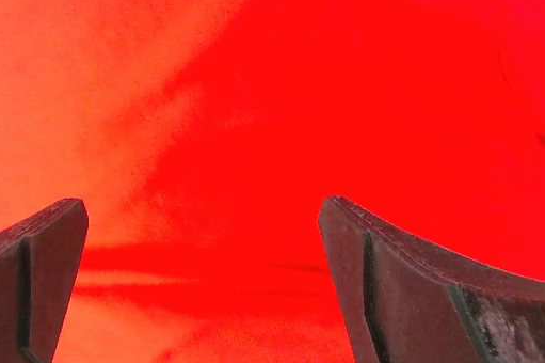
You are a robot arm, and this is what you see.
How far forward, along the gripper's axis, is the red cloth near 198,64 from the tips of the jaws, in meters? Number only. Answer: 0.095
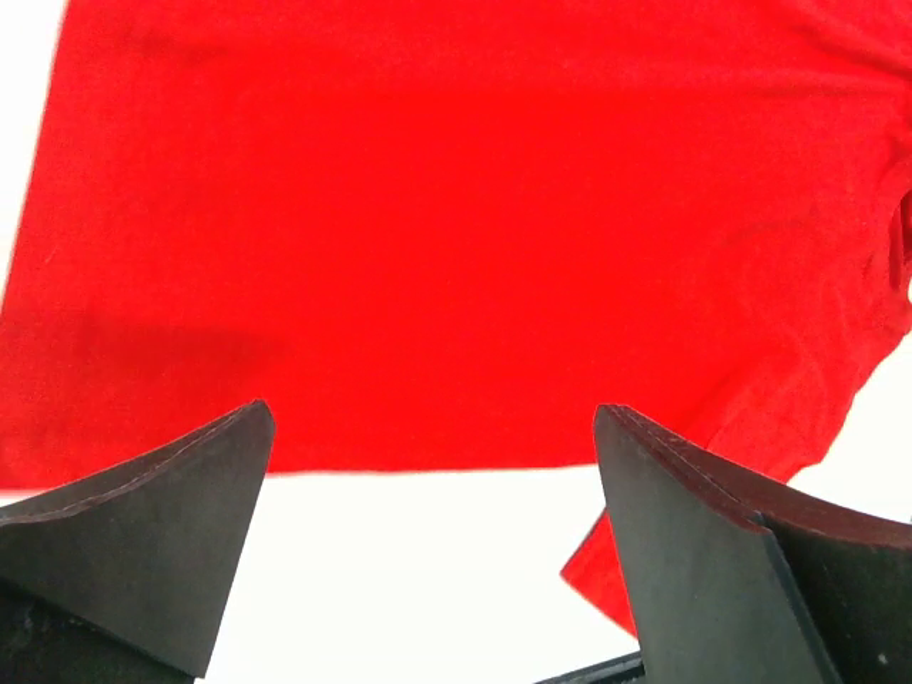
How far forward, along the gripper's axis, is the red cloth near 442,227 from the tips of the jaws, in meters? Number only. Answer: 0.125
